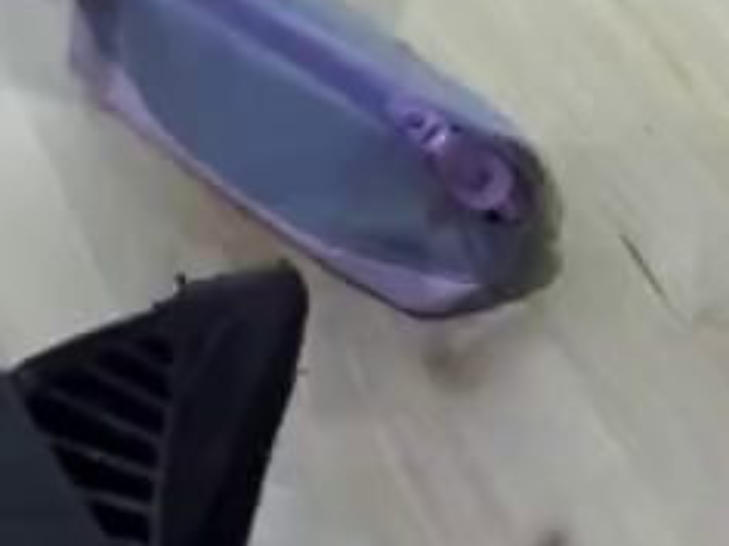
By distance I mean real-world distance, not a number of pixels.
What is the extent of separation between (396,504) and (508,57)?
188 millimetres

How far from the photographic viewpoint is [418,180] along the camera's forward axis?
0.372 m

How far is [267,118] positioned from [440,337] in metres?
0.104

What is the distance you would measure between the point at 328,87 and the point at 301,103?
1.4 cm

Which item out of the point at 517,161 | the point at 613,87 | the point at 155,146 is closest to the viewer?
the point at 517,161

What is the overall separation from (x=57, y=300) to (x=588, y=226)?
0.705ft

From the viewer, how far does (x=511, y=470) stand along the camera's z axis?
16.02 inches

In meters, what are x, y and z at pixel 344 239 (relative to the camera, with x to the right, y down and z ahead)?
(-0.006, -0.013, 0.417)

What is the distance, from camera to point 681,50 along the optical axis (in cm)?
44.8

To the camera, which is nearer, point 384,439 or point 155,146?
point 384,439

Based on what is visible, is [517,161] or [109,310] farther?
[109,310]

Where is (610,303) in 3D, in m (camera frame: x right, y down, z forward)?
(0.092, 0.012, 0.419)

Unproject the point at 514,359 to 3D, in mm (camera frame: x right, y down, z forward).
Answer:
(56, 32, 421)

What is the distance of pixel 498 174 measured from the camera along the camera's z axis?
1.201 ft

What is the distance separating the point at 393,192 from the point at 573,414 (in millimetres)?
105

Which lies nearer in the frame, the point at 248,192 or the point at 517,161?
the point at 517,161

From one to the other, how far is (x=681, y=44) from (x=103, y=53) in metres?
0.235

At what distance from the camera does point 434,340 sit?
43.3 cm

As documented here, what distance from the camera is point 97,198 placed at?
0.495 meters

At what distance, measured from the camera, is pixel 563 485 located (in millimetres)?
400

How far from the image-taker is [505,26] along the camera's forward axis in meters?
0.475

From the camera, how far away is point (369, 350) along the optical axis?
438 millimetres

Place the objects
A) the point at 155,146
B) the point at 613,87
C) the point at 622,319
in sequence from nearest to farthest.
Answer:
1. the point at 622,319
2. the point at 613,87
3. the point at 155,146
